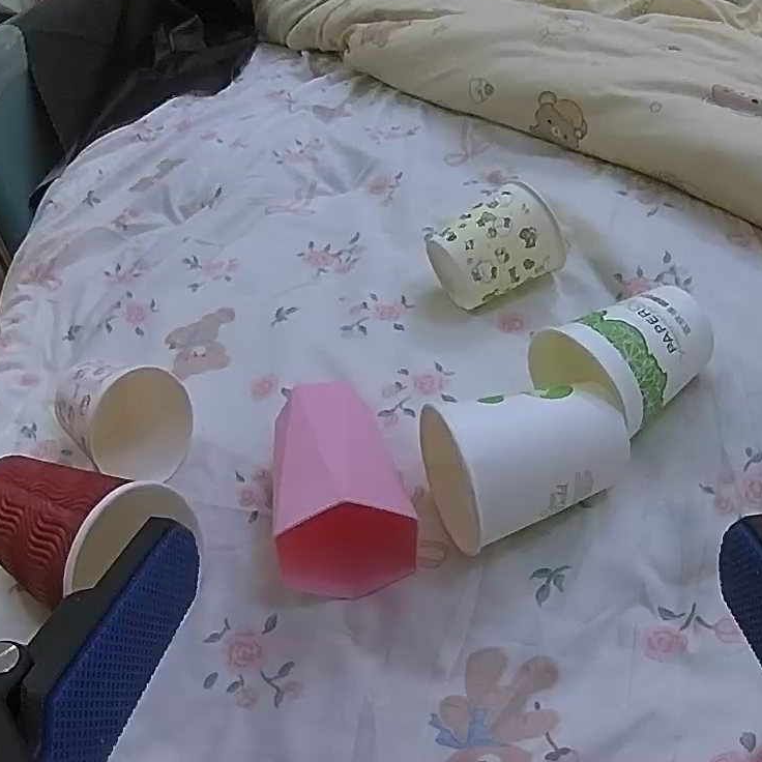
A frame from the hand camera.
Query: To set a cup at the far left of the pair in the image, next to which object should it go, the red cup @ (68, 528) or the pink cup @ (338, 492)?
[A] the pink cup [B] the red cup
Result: B
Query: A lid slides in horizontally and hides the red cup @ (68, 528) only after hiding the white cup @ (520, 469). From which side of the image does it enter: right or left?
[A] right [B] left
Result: A
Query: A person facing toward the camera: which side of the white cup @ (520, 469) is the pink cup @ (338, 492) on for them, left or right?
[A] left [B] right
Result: B
